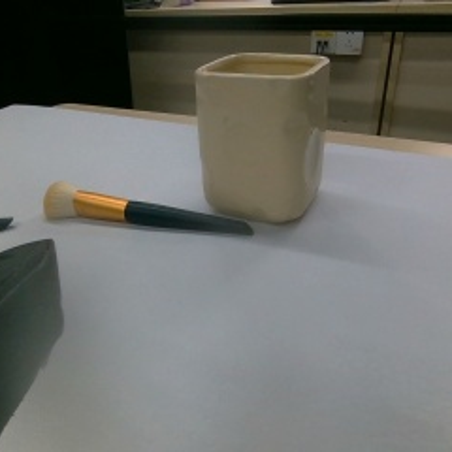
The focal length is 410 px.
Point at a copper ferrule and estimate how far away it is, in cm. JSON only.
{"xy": [96, 206], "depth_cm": 31.9}
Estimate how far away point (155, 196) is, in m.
0.36
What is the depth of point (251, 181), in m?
0.29
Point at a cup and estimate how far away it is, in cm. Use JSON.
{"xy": [262, 89], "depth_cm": 25.5}
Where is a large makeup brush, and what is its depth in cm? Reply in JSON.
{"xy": [70, 202], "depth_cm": 32.3}
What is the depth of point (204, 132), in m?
0.29
